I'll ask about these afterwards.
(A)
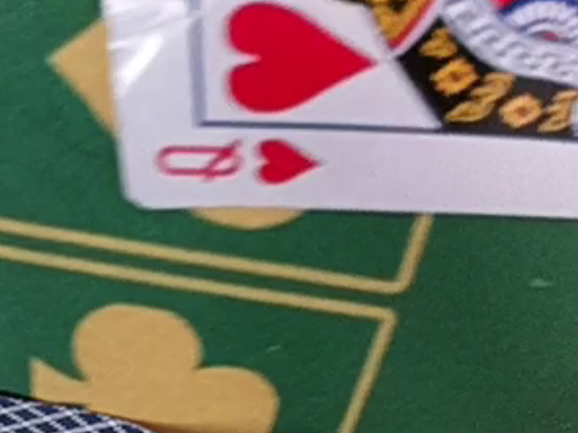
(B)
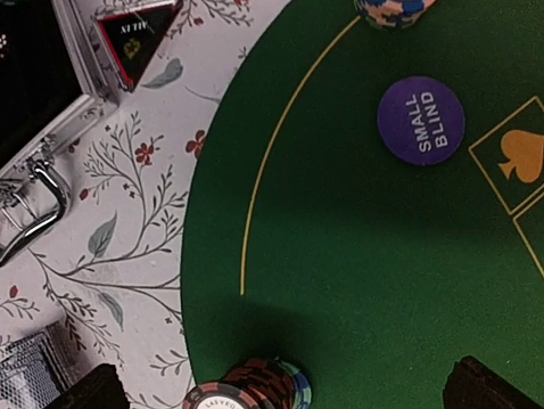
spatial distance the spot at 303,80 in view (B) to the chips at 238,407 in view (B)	16.4 cm.
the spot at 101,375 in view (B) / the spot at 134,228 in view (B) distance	13.7 cm.
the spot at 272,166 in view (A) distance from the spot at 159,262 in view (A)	1.8 cm.
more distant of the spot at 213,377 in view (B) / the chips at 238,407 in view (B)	The spot at 213,377 in view (B).
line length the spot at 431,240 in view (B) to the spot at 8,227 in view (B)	27.6 cm.
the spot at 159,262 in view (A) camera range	7.6 cm.
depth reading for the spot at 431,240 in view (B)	18.7 cm.
